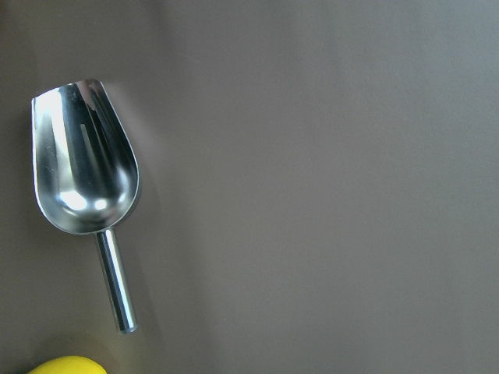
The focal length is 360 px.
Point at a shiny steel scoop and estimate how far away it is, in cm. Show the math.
Location: (86, 171)
Opposite edges: (40, 207), (133, 205)
Size in pixels = √((133 − 40)² + (207 − 205)²) = 93 px
Real size ≈ 8.6 cm
Distance = focal length × real size / size in pixels = 360 × 8.6 / 93 = 33.3 cm
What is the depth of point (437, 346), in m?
0.377
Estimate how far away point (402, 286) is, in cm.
37.0
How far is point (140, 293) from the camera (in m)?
0.378
